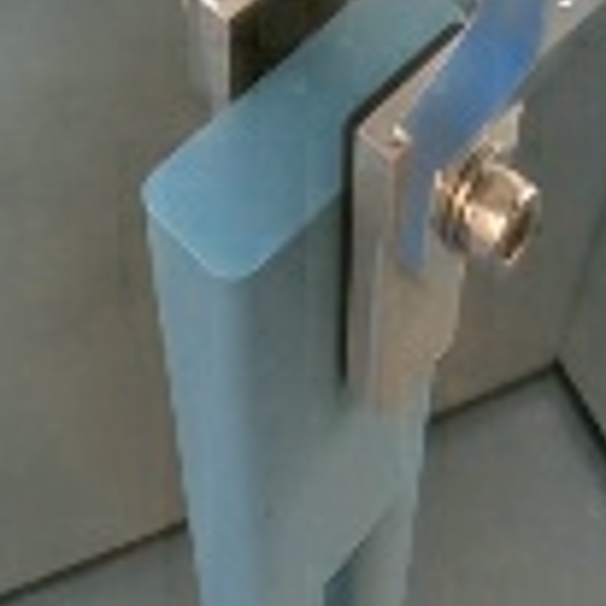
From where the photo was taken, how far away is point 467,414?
16.83 inches

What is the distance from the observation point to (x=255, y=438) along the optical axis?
15.0 cm

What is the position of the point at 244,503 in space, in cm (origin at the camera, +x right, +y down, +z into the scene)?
(-1.0, 2.6, 15.7)

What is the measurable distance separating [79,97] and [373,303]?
240mm

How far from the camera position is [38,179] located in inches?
13.80

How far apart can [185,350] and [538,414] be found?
314mm

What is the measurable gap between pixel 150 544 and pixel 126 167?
115mm

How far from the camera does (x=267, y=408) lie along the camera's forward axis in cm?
14.8

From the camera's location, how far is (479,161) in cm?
12.7

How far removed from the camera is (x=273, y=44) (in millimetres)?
151

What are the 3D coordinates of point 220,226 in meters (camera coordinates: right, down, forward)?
(-0.012, -0.008, 0.135)

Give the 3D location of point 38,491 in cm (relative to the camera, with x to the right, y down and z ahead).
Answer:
(-10.4, 5.6, 35.4)

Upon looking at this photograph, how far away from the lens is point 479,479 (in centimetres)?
40.8

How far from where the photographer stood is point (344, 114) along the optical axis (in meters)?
0.142

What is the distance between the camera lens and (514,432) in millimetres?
424
